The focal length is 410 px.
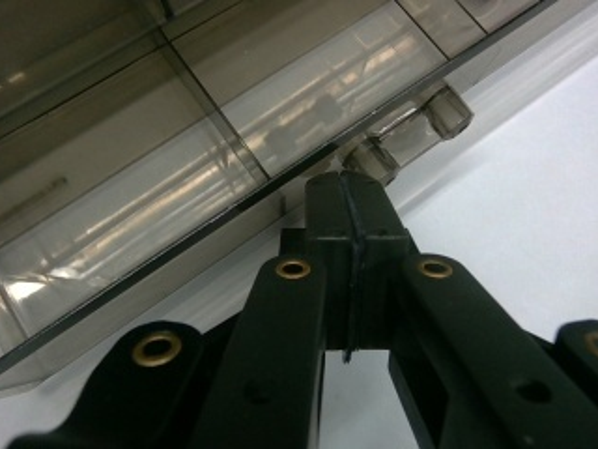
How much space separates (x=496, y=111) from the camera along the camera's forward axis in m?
0.127

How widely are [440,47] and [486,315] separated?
0.101 metres

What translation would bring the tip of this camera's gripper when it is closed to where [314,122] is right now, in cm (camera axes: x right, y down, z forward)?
(-0.3, -2.7, 1.7)

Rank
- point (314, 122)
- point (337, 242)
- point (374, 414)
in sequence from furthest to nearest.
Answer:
point (314, 122)
point (374, 414)
point (337, 242)

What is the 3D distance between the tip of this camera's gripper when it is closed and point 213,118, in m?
0.047

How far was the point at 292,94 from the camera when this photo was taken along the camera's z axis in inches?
5.01

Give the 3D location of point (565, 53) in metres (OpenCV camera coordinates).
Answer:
(0.089, -0.057, 0.132)

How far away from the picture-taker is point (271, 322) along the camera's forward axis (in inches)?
2.44

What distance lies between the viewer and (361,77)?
0.422 ft

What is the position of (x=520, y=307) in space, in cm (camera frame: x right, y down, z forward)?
(6.2, 2.3, 11.2)

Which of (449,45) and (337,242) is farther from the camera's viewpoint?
(449,45)

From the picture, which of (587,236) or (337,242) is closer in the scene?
(337,242)

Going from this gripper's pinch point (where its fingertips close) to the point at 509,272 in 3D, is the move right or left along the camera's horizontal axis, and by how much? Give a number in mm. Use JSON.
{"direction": "right", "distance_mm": 52}

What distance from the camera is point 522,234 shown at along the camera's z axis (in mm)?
117

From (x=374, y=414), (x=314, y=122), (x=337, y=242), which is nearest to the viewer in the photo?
(x=337, y=242)

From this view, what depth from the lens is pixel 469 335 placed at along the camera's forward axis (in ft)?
0.194

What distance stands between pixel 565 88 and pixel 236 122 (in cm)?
10.7

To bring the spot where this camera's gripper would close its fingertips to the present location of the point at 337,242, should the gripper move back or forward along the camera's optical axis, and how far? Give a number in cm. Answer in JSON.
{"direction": "back", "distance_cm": 2.9}

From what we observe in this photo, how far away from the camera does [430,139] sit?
0.118m

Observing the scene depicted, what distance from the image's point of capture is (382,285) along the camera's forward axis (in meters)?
0.081

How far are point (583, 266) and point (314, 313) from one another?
0.095 metres

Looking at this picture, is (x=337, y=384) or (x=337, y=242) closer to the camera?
(x=337, y=242)

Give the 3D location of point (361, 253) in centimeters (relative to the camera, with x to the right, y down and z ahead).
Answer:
(1.2, 0.6, 7.9)

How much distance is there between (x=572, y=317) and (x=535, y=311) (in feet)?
0.035

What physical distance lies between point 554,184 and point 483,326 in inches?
3.24

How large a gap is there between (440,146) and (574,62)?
5.8 centimetres

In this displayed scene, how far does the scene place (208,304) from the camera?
0.102 m
